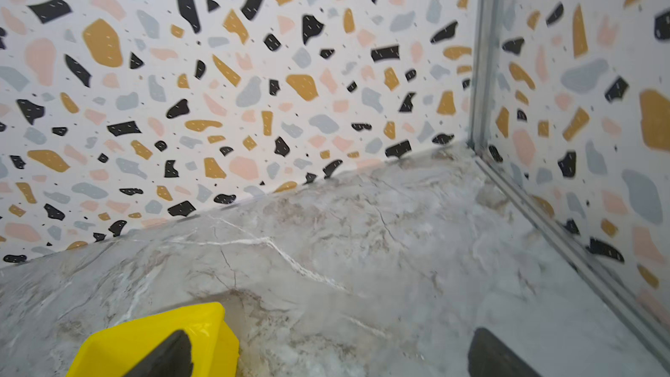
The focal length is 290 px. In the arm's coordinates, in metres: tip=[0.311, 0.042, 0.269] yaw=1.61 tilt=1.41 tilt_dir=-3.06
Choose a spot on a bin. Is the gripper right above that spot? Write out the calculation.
Bin: at (212, 325)
Spot straight below the gripper: below the image
Offset right in the image ≈ -0.177 m
Offset up in the image ≈ 0.124 m
Image right, in the arm's axes = (cos(yaw), sin(yaw)) = (cos(1.61), sin(1.61)) = (-0.039, 0.999)
Image up, in the arm's axes = (-sin(yaw), cos(yaw)) = (-0.999, -0.039)
Move = offset right × image right + offset up × image up = -0.177 × (-0.039, 0.999) + 0.124 × (-0.999, -0.039) = (-0.117, -0.182) m
Target = tip + move = (0.311, 0.042) + (-0.117, -0.182) = (0.194, -0.140) m
Distance to move = √((-0.117)² + (-0.182)²) = 0.216 m
Lined up (within 0.02 m)? 0.216 ≥ 0.02, so no
